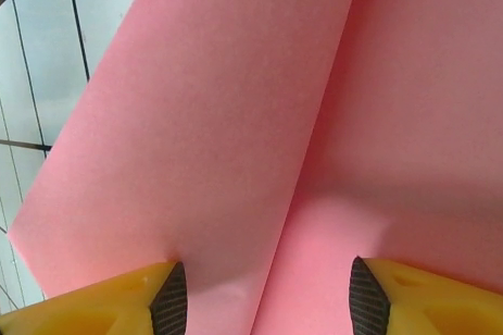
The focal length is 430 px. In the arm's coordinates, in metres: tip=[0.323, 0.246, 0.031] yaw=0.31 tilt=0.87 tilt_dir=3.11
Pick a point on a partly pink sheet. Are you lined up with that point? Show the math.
Partly pink sheet: at (456, 162)
Spot straight below the gripper: (328, 251)
Gap right in the image ≈ 0.030 m
Gap up in the image ≈ 0.029 m
Image right, in the arm's axes = (cos(yaw), sin(yaw)) = (cos(0.31), sin(0.31)) = (0.952, 0.305)
Image up, in the arm's axes = (-sin(yaw), cos(yaw)) = (-0.305, 0.952)
Move = gap right × image right + gap up × image up = 0.030 × (0.952, 0.305) + 0.029 × (-0.305, 0.952) = (0.020, 0.037) m
New position = tip + move = (0.323, 0.246) + (0.020, 0.037) = (0.343, 0.283) m
Length of the move = √(0.020² + 0.037²) = 0.042 m
Lined up (within 0.02 m)? 0.042 ≥ 0.02, so no
